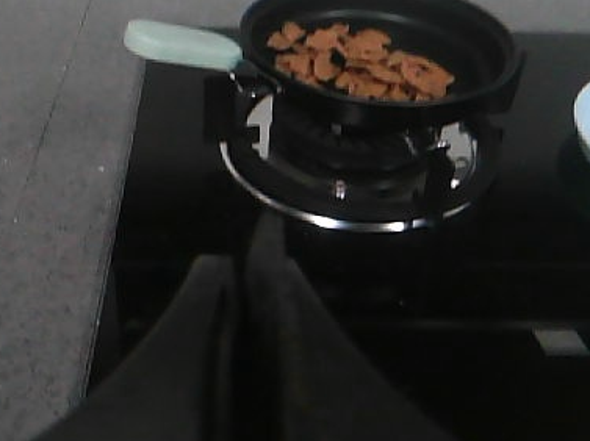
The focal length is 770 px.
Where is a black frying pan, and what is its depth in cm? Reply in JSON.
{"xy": [434, 24], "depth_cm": 50.7}
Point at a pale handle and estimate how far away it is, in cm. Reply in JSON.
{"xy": [152, 39], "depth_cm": 38.4}
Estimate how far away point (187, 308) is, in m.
0.10
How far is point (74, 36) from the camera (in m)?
0.63
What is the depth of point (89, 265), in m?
0.42
